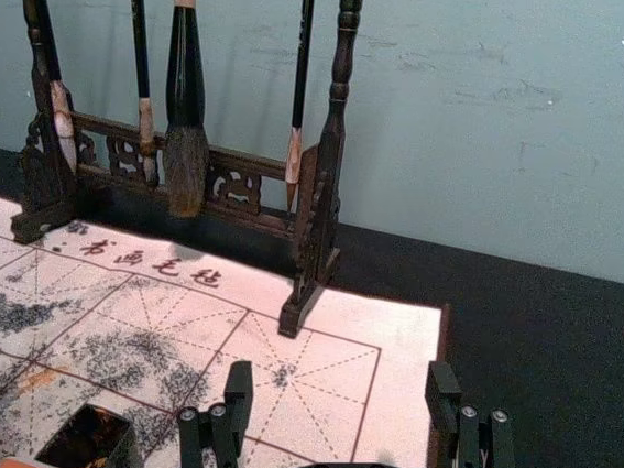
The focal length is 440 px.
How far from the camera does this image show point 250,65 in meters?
0.41

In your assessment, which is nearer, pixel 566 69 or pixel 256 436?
pixel 256 436

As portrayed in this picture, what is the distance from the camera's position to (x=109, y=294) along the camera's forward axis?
325 millimetres

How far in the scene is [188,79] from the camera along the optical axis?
27.7 cm

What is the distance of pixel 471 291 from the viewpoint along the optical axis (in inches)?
14.59

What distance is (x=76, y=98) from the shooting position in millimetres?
488

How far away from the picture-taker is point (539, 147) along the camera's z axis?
1.228ft

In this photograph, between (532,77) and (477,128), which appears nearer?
(532,77)

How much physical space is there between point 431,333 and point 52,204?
1.127 feet

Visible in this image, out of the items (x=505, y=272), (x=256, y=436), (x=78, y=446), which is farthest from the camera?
(x=505, y=272)

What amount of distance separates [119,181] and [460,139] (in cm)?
30.0

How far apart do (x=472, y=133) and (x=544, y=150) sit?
0.06 m

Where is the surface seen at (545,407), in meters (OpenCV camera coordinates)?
(0.148, 0.110, 0.269)

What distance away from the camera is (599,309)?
363mm

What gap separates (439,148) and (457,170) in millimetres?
27

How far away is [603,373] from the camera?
0.980 ft

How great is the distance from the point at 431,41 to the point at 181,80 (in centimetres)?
21.3

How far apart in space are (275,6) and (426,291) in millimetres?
283

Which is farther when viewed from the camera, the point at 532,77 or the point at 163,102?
the point at 163,102

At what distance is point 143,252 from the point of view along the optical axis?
0.38 metres

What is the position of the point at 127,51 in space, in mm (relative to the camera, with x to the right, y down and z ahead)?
(-190, -188, 448)

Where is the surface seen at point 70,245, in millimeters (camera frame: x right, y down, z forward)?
(-210, 10, 379)

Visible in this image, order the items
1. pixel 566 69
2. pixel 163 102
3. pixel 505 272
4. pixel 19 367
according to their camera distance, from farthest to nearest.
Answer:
pixel 163 102 > pixel 505 272 > pixel 566 69 > pixel 19 367
